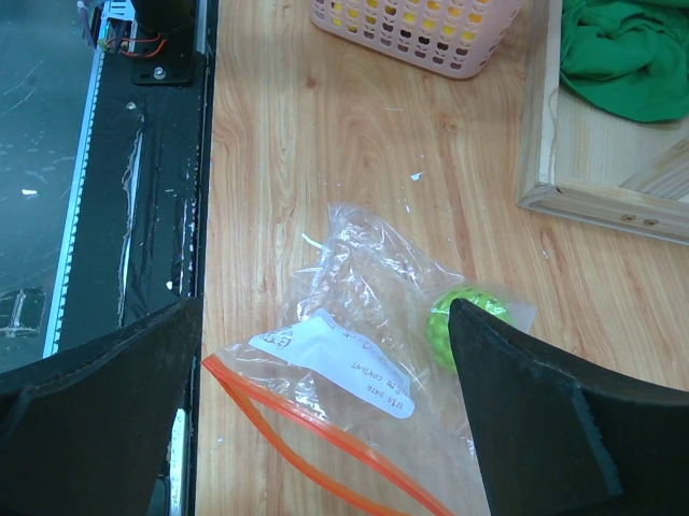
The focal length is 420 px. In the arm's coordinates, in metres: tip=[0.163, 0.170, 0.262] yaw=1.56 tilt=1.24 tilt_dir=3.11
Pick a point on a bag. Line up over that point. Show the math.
Bag: pixel (350, 387)
Spot straight below the gripper: (313, 364)
Error right in the picture ≈ 0.027 m
Error up in the picture ≈ -0.016 m
Picture right, in the arm's axes = (cos(yaw), sin(yaw)) = (cos(1.56), sin(1.56)) = (0.011, 1.000)
Picture up, in the arm's axes = (-sin(yaw), cos(yaw)) = (-1.000, 0.011)
Move = error right × picture right + error up × picture up = 0.027 × (0.011, 1.000) + (-0.016) × (-1.000, 0.011) = (0.016, 0.027) m
Target = tip + move = (0.163, 0.170) + (0.016, 0.027) = (0.179, 0.197) m
Distance to move = √(0.016² + 0.027²) = 0.031 m
Already lined up (within 0.02 m)? 0.031 ≥ 0.02, so no
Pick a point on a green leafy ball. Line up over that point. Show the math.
Green leafy ball: pixel (436, 325)
Spot straight below the gripper: (313, 364)
Error right in the picture ≈ 0.103 m
Error up in the picture ≈ 0.037 m
Picture right, in the arm's axes = (cos(yaw), sin(yaw)) = (cos(1.56), sin(1.56)) = (0.011, 1.000)
Picture up, in the arm's axes = (-sin(yaw), cos(yaw)) = (-1.000, 0.011)
Move = error right × picture right + error up × picture up = 0.103 × (0.011, 1.000) + 0.037 × (-1.000, 0.011) = (-0.036, 0.103) m
Target = tip + move = (0.163, 0.170) + (-0.036, 0.103) = (0.127, 0.273) m
Distance to move = √((-0.036)² + 0.103²) = 0.109 m
Already lined up (within 0.02 m)? 0.109 ≥ 0.02, so no
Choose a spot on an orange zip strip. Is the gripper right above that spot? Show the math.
Orange zip strip: pixel (240, 387)
Spot straight below the gripper: (313, 364)
Error right in the picture ≈ -0.052 m
Error up in the picture ≈ -0.017 m
Picture right, in the arm's axes = (cos(yaw), sin(yaw)) = (cos(1.56), sin(1.56)) = (0.011, 1.000)
Picture up, in the arm's axes = (-sin(yaw), cos(yaw)) = (-1.000, 0.011)
Move = error right × picture right + error up × picture up = -0.052 × (0.011, 1.000) + (-0.017) × (-1.000, 0.011) = (0.016, -0.052) m
Target = tip + move = (0.163, 0.170) + (0.016, -0.052) = (0.179, 0.118) m
Distance to move = √(0.016² + (-0.052)²) = 0.054 m
Lined up (within 0.02 m)? 0.054 ≥ 0.02, so no
